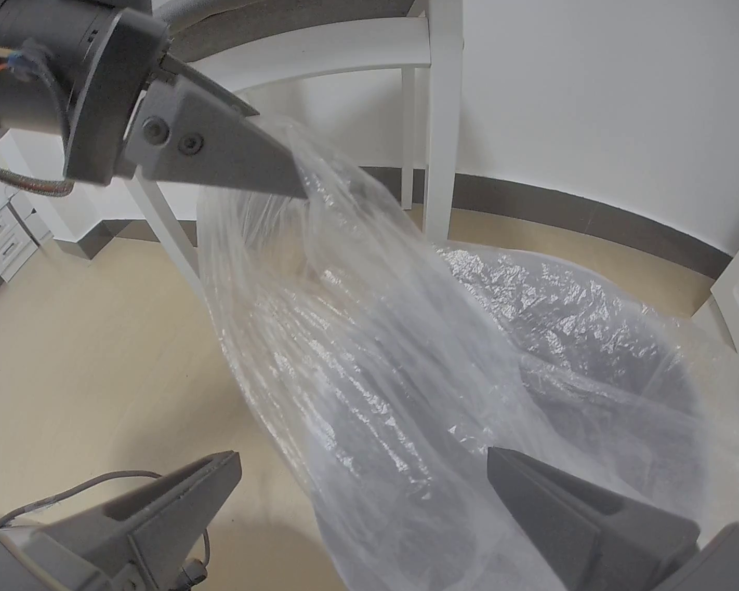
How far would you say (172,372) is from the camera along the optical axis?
40.0cm

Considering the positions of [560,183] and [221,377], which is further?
[560,183]

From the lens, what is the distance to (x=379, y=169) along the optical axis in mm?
644

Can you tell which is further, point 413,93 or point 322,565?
point 413,93

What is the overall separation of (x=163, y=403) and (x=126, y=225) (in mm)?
769

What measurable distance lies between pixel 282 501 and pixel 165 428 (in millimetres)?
237

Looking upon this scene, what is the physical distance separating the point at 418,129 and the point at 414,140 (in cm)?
2.9

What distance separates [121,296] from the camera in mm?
569

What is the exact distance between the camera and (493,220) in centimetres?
63.0

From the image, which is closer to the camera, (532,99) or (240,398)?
(240,398)

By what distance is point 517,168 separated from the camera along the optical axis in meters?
0.550

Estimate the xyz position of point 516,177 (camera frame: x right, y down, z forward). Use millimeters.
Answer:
(345, -282, 564)

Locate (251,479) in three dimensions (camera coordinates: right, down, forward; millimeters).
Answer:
(-154, 237, 281)

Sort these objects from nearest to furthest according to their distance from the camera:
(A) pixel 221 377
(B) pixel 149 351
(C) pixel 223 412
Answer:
1. (C) pixel 223 412
2. (A) pixel 221 377
3. (B) pixel 149 351

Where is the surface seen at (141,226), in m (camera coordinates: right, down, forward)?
(-0.748, -0.247, 0.703)

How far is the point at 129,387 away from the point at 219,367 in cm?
21.4

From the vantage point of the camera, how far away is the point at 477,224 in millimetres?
620

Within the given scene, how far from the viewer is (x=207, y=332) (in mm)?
460

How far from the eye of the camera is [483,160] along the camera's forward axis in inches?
22.38

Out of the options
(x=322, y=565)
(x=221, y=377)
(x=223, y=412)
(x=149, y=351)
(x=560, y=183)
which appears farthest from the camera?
(x=560, y=183)

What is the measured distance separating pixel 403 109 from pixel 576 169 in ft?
1.321

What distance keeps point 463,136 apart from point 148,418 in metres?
0.838

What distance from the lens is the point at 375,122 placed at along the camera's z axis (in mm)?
566
